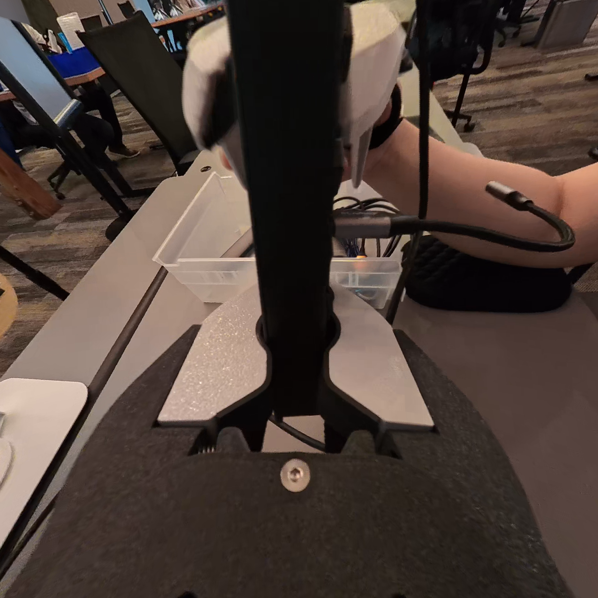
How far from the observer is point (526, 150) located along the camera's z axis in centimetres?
168.6

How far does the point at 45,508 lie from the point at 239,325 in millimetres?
341

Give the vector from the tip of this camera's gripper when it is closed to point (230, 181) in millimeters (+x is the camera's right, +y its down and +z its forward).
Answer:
(-114, -190, 280)

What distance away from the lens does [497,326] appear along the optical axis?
0.948 feet

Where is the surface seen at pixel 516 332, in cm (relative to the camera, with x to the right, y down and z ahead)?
(24.4, 3.8, 28.1)

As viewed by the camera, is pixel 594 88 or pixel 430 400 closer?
pixel 430 400

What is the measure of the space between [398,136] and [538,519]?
32.3 cm

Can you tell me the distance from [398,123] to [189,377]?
0.809ft

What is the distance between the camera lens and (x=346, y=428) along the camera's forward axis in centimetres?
7.1

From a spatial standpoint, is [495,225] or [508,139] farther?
[508,139]

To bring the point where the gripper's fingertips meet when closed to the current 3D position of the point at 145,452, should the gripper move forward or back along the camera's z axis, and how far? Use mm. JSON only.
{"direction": "back", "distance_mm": 88}

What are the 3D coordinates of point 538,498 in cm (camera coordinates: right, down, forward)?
(19.0, 15.8, 19.9)

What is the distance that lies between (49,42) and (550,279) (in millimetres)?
2657

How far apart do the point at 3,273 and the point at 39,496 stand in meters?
2.537

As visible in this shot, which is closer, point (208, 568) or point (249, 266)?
point (208, 568)

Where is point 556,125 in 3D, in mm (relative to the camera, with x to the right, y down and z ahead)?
(1860, -1251, 1810)

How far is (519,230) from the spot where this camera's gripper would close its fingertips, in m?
0.265

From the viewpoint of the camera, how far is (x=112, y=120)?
2533mm

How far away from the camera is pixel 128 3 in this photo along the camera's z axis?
10.027 feet

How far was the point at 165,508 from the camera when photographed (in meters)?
0.044

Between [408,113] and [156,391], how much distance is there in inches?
38.11

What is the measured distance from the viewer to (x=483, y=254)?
30.5 centimetres

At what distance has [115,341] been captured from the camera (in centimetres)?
36.6

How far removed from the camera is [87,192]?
2.485 meters

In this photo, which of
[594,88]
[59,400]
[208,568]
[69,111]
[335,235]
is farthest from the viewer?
[594,88]

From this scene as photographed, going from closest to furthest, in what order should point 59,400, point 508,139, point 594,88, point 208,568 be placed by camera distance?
point 208,568 < point 59,400 < point 508,139 < point 594,88

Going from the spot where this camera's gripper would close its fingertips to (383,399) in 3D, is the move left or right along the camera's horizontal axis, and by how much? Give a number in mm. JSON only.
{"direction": "right", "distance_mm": 24}
